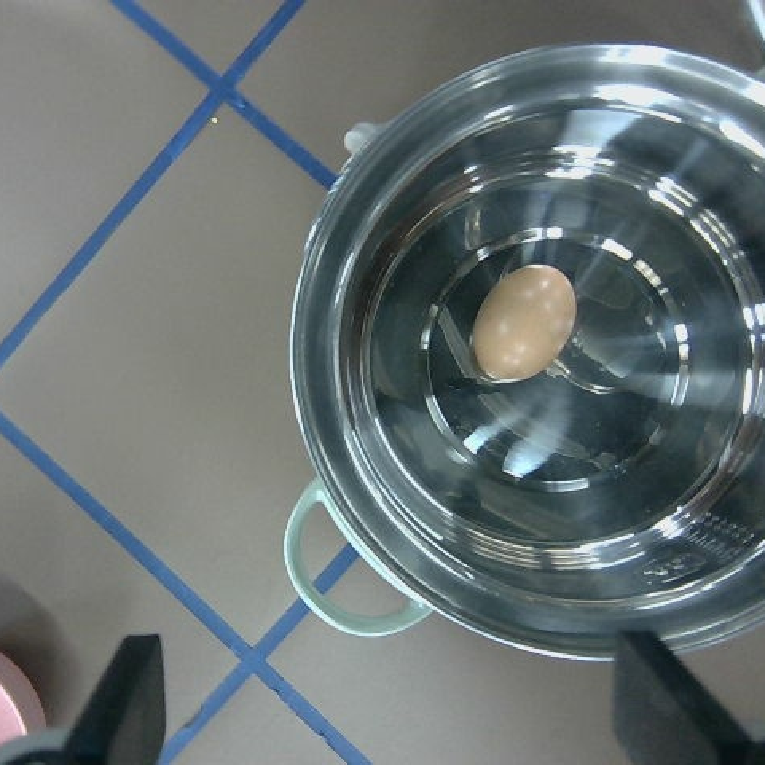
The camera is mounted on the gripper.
Tell me if the tan egg at (x=525, y=319) would slide into a 4 in opening without touching the sides. Answer yes or no.
Answer:
yes
